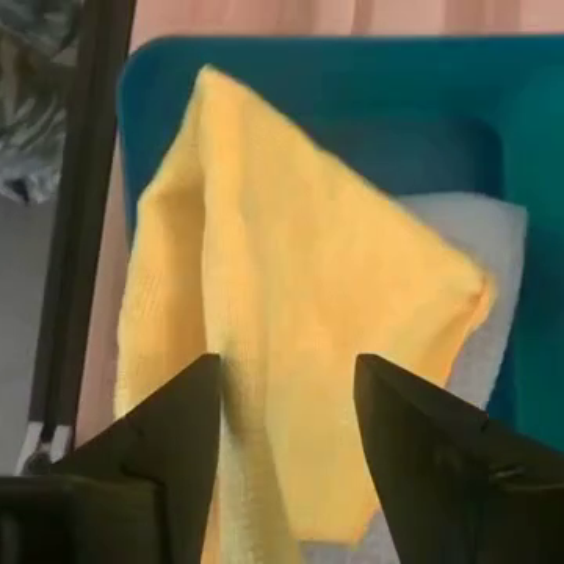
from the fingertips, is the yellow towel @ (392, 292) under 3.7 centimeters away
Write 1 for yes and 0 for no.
0

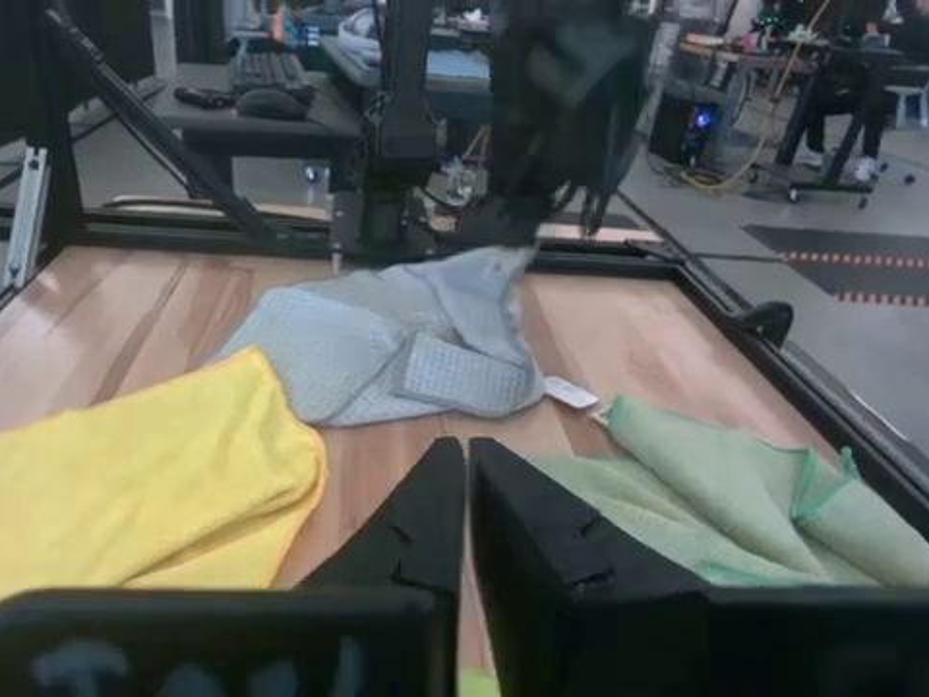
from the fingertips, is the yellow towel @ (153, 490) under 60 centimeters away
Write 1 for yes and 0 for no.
1

